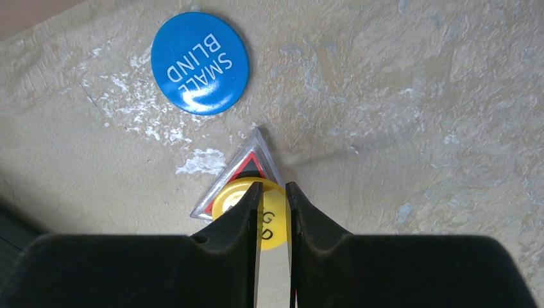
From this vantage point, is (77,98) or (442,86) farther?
(77,98)

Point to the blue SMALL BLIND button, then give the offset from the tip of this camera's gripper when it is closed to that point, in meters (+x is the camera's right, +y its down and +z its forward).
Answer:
[200, 63], offset (-0.036, -0.062, -0.012)

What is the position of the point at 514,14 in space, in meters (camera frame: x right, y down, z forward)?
(0.105, -0.064, 0.122)

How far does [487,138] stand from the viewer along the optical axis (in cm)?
14.6

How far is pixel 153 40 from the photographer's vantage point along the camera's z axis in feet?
0.446

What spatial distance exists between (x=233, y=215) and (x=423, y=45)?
0.117 metres

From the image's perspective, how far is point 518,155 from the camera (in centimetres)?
14.9

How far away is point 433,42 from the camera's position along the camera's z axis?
129 mm

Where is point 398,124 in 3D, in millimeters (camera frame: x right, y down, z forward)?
(65, -18, 148)

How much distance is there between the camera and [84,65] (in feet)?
0.490

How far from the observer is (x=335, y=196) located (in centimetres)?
17.0

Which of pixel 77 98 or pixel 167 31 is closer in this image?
pixel 167 31

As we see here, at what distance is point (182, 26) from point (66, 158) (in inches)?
4.67

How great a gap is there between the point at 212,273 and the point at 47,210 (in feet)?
0.705

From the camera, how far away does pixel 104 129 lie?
165 mm

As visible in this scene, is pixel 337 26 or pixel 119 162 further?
pixel 119 162

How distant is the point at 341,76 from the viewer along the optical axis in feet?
0.459

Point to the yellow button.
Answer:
(231,202)

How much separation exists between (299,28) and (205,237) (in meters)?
0.105
